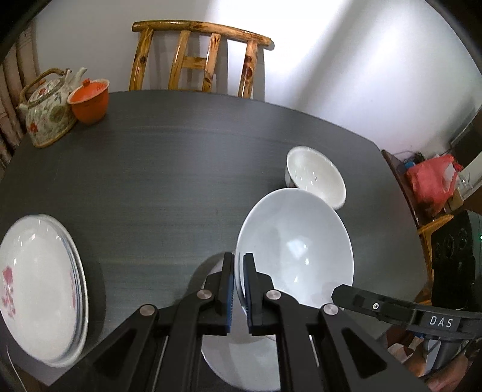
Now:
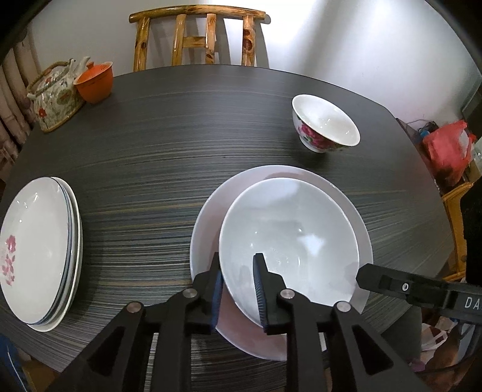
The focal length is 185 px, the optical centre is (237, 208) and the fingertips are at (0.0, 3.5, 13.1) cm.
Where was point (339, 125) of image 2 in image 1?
[328, 182]
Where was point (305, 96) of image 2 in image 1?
[299, 150]
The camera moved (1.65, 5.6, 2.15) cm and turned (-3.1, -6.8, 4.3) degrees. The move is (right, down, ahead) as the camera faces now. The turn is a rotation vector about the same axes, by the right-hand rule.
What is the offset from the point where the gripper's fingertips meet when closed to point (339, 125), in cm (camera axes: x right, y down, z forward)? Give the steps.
Match in image 1: (328, 182)
Lens distortion: too large to triangulate
Depth: about 24.6 cm
Right of the camera: about 16.6 cm
Down from the camera: about -13.4 cm
From the fingertips = (right, down, depth) - fingertips = (16.6, -13.4, 24.6) - (0.0, 3.5, 13.1) = (16.6, -16.9, 11.5) cm
Would closing now pinch that exact spot? no
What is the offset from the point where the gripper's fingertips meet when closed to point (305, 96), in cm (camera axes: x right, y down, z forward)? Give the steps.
Match in image 1: (299, 150)
Lens distortion: too large to triangulate
Depth: about 22.8 cm
Right of the camera: about 10.1 cm
Down from the camera: about -16.7 cm
From the fingertips = (right, down, depth) - fingertips = (10.1, -16.7, 22.8) - (0.0, 3.5, 13.1) = (10.1, -20.2, 9.7) cm
Would closing now pinch that exact spot? no
